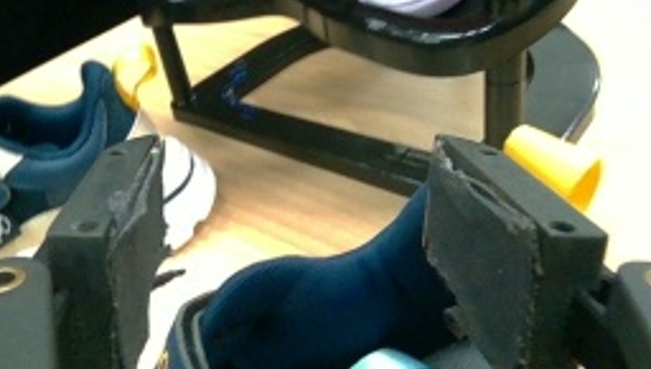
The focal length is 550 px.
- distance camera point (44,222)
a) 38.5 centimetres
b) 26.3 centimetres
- b)
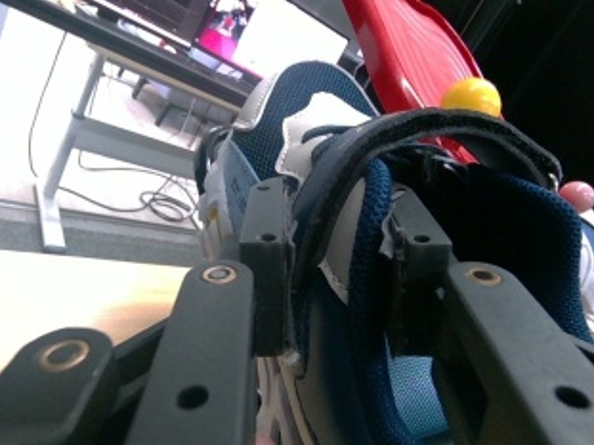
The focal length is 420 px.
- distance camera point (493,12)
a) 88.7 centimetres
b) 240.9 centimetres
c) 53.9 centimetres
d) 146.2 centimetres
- d)
